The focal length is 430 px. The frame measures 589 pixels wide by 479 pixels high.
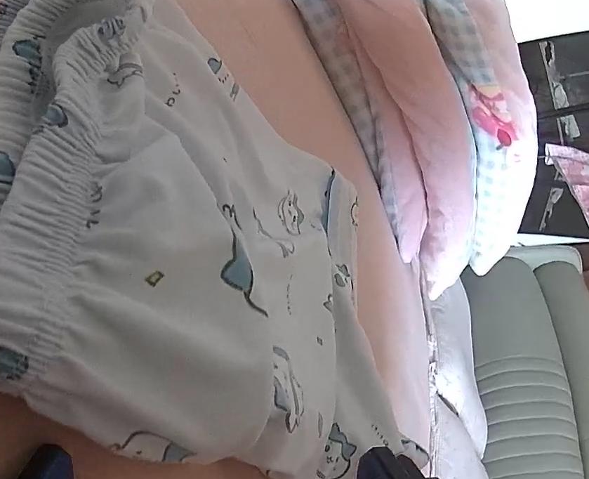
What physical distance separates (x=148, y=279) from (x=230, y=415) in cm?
4.9

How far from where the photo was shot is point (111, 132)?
0.346ft

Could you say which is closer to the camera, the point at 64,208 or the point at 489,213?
the point at 64,208

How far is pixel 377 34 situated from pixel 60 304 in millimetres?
646

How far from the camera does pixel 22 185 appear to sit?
80 millimetres

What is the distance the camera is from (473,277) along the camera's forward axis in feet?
4.943

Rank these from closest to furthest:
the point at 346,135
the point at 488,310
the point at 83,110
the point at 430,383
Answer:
1. the point at 83,110
2. the point at 346,135
3. the point at 430,383
4. the point at 488,310

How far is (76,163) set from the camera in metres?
0.094

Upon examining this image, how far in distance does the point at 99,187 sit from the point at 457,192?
69.3cm

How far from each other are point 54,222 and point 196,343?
48 mm

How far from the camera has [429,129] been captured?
65.9cm

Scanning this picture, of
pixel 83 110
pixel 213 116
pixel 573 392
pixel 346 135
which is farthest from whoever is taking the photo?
pixel 573 392

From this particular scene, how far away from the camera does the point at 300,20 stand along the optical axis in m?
0.665

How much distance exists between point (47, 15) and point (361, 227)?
1.460 ft

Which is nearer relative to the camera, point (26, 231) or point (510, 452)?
point (26, 231)

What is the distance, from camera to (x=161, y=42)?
0.172m

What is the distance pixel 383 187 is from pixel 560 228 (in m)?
1.899

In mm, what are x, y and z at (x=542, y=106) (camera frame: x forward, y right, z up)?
(1861, 1270, 730)

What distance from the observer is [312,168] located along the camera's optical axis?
1.071 feet

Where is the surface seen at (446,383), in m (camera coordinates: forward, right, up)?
(0.813, 0.322, -0.277)

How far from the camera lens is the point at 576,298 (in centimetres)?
132.9

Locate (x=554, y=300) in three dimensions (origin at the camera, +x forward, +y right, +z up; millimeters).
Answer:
(1358, 958, -163)

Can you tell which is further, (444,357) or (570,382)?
(570,382)
